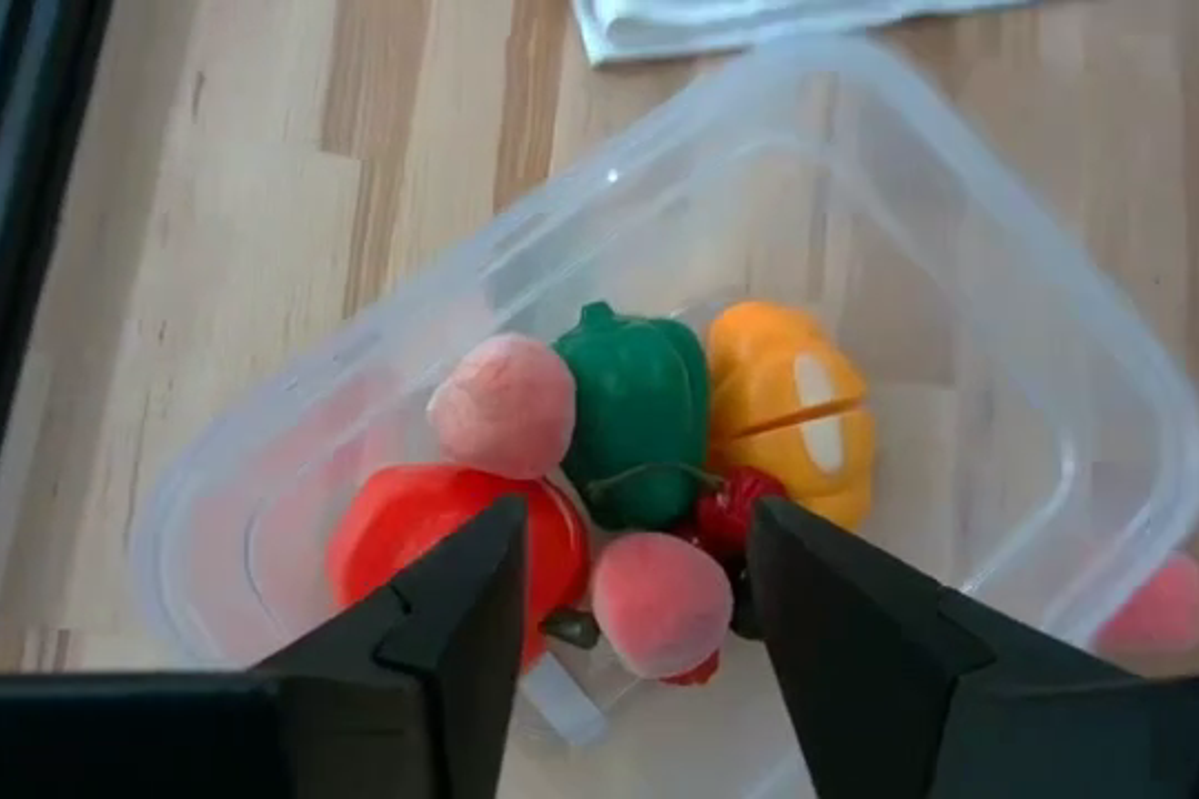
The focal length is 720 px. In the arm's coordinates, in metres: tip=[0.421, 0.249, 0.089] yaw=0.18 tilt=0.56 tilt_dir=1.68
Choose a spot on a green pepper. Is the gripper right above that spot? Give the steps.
Green pepper: at (631, 400)
Going straight down, the gripper lands at: (621, 540)
Offset right in the image: about 0.003 m
Offset up in the image: about 0.032 m
Image right, in the arm's axes = (cos(yaw), sin(yaw)) = (cos(0.18), sin(0.18)) = (0.984, 0.179)
Image up, in the arm's axes = (-sin(yaw), cos(yaw)) = (-0.179, 0.984)
Move = offset right * image right + offset up * image up = 0.003 * (0.984, 0.179) + 0.032 * (-0.179, 0.984) = (-0.003, 0.032) m
Goal = tip + move = (0.421, 0.249) + (-0.003, 0.032) = (0.418, 0.281) m
Length of the move = sqrt((-0.003)^2 + 0.032^2) = 0.032 m
Lined up (within 0.02 m)? 0.032 >= 0.02, so no
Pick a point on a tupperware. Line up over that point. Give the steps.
Tupperware: at (1115, 422)
Going straight down, the gripper lands at: (621, 540)
Offset right in the image: about 0.158 m
Offset up in the image: about 0.037 m
Image right, in the arm's axes = (cos(yaw), sin(yaw)) = (cos(0.18), sin(0.18)) = (0.984, 0.179)
Image up, in the arm's axes = (-sin(yaw), cos(yaw)) = (-0.179, 0.984)
Move = offset right * image right + offset up * image up = 0.158 * (0.984, 0.179) + 0.037 * (-0.179, 0.984) = (0.149, 0.065) m
Goal = tip + move = (0.421, 0.249) + (0.149, 0.065) = (0.570, 0.314) m
Length of the move = sqrt(0.149^2 + 0.065^2) = 0.163 m
Already lined up (within 0.02 m)? 0.163 >= 0.02, so no
